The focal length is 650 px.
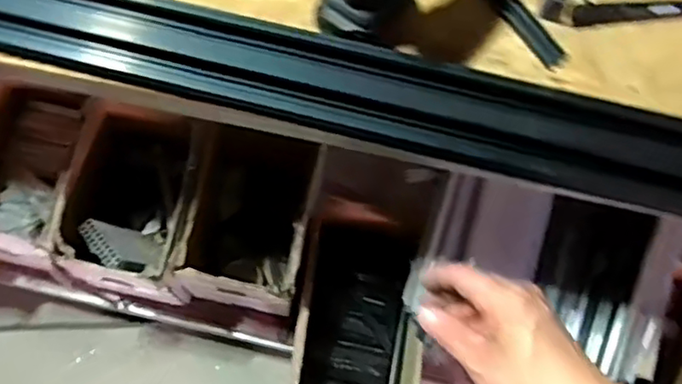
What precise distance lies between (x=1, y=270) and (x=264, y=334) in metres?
0.578

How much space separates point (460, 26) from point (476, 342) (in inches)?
13.93

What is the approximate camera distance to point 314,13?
68.0 cm

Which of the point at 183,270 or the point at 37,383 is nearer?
the point at 183,270

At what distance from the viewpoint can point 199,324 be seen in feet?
4.401

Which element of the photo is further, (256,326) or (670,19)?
(256,326)

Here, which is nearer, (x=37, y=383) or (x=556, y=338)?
(x=556, y=338)

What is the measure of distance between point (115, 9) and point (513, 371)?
526 mm

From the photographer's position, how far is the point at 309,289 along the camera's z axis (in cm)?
113.8

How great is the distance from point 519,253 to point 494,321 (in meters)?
0.595

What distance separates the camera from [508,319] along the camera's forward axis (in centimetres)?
47.1

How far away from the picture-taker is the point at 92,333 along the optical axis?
1415 millimetres

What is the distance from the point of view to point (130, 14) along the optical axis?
674 millimetres

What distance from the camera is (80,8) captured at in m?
0.667

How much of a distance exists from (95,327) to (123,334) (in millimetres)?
68

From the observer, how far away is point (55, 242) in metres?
0.987

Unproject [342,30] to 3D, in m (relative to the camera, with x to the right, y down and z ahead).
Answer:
(-0.001, -0.163, 0.664)

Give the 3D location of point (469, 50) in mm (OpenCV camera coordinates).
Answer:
(129, -145, 694)

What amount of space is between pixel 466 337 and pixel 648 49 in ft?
1.350

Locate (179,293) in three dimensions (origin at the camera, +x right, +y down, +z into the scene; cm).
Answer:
(-31.8, 19.8, 123.1)

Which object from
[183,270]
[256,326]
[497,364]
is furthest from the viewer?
[256,326]

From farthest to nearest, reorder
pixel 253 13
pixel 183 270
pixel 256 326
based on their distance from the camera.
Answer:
pixel 256 326, pixel 183 270, pixel 253 13

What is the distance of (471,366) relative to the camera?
47.4cm
